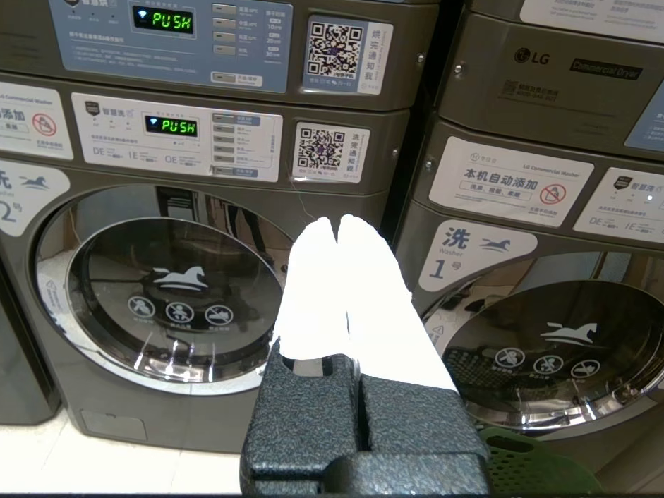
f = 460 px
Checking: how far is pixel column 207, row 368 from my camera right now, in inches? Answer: Depth: 38.2 in.
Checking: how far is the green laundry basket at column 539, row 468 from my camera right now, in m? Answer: I'd say 1.078 m.
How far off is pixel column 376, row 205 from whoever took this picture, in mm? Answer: Maybe 729 mm.
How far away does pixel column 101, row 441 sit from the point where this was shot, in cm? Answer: Pixel column 101, row 441 sits about 119.1 cm away.
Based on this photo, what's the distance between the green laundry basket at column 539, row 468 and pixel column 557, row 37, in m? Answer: Around 0.942 m.
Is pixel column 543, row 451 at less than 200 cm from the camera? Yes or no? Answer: yes
